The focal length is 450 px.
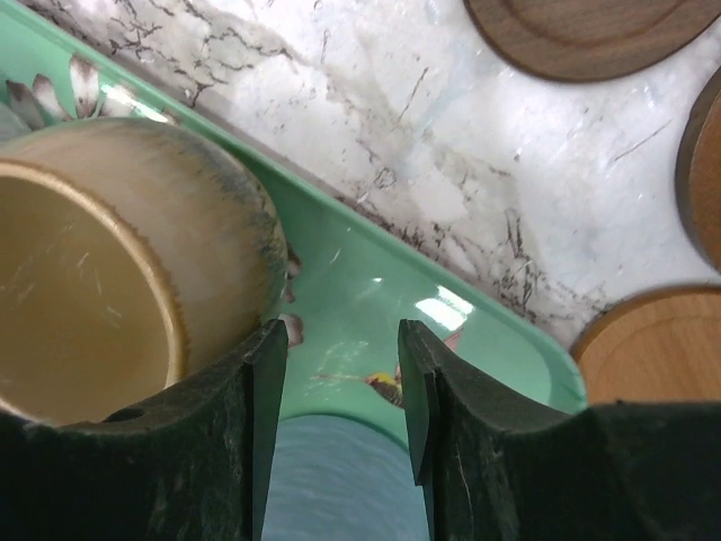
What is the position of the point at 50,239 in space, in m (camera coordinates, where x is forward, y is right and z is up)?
(0.144, -0.102, 0.011)

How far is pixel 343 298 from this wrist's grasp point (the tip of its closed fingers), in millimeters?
54

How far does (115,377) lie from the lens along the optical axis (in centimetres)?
15.6

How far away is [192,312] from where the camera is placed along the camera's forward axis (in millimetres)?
117

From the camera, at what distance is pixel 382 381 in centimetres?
21.3

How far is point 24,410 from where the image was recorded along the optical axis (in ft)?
0.457

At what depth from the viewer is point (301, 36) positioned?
169 millimetres

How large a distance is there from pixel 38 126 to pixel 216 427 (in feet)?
0.667

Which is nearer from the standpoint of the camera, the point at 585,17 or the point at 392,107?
the point at 585,17

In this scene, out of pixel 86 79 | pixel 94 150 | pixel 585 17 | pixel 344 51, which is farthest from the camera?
pixel 86 79

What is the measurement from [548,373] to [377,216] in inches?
3.98

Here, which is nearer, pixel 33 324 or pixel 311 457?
pixel 33 324

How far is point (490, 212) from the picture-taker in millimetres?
177

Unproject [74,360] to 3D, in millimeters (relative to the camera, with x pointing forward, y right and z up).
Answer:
(153, -100, -30)

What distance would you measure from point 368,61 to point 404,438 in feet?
0.563

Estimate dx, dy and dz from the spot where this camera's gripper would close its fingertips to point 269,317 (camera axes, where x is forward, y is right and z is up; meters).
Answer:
(0.005, -0.025, 0.003)

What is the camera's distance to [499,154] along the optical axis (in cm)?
16.9

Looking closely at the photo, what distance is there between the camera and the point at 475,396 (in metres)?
0.082

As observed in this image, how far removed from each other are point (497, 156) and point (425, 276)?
0.186ft

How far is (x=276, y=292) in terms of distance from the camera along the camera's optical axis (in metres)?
0.154

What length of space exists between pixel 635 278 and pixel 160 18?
0.713ft

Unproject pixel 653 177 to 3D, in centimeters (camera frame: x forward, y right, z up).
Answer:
(16.0, 10.6, 3.5)

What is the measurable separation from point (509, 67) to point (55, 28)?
174 mm

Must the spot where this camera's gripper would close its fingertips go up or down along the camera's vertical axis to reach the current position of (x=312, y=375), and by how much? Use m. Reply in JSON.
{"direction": "down", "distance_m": 0.033}

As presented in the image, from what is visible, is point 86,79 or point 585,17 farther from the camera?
point 86,79

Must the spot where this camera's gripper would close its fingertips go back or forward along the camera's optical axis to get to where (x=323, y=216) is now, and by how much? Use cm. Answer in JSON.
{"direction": "forward", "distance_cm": 4.2}

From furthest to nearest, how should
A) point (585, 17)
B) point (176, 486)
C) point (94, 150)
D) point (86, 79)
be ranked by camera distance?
1. point (86, 79)
2. point (585, 17)
3. point (94, 150)
4. point (176, 486)
